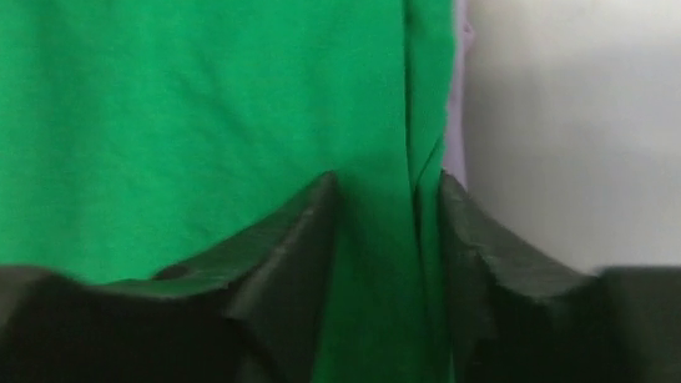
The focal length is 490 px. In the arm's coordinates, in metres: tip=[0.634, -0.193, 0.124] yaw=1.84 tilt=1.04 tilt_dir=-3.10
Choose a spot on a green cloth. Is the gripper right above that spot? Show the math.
Green cloth: pixel (191, 66)
Going straight down, the gripper lands at: (385, 184)
Error right in the picture ~ -0.057 m
Error up in the picture ~ 0.038 m
Picture right, in the arm's axes = (cos(yaw), sin(yaw)) = (cos(1.84), sin(1.84)) = (-0.266, 0.964)
Picture up, in the arm's axes = (-sin(yaw), cos(yaw)) = (-0.964, -0.266)
Move = error right * picture right + error up * picture up = -0.057 * (-0.266, 0.964) + 0.038 * (-0.964, -0.266) = (-0.021, -0.065) m
New position = tip + move = (0.634, -0.193) + (-0.021, -0.065) = (0.613, -0.258) m
Length of the move = sqrt((-0.021)**2 + (-0.065)**2) = 0.068 m
Lined up (within 0.02 m)? 0.068 >= 0.02, so no
